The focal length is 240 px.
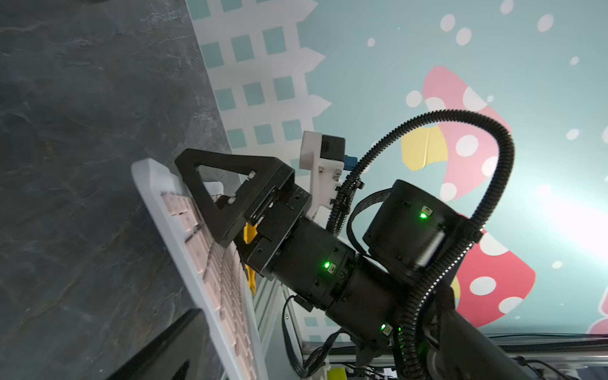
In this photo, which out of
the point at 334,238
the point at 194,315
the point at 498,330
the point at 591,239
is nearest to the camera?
the point at 194,315

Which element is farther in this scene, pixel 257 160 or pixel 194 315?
pixel 257 160

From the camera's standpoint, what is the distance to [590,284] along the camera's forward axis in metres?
0.410

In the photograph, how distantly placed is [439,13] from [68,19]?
37.5 cm

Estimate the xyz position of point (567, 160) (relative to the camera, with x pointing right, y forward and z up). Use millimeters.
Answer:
(401, 337, 41)

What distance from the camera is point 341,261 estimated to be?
202mm

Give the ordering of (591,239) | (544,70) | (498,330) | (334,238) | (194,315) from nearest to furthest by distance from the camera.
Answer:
(194,315)
(334,238)
(544,70)
(591,239)
(498,330)

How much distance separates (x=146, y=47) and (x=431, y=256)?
312mm

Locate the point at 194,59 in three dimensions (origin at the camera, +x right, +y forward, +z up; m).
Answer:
(-0.137, 0.314, 0.154)

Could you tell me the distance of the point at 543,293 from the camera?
433mm

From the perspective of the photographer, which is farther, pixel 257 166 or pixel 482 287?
pixel 482 287

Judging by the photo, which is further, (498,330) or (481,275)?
(498,330)

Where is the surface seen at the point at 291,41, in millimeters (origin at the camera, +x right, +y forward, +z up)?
(-17, 343, 198)

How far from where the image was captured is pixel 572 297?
42.6 centimetres

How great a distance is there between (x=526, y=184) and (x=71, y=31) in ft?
1.830

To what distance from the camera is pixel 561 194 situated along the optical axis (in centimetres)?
35.8

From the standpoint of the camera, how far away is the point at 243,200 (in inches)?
6.94

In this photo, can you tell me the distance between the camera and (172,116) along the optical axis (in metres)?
0.268

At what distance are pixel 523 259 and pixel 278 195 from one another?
1.602 ft

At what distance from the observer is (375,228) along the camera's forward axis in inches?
8.09

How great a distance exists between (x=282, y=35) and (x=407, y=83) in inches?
7.45

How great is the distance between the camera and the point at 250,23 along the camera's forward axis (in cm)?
34.3

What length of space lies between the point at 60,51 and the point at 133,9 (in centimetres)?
9.0
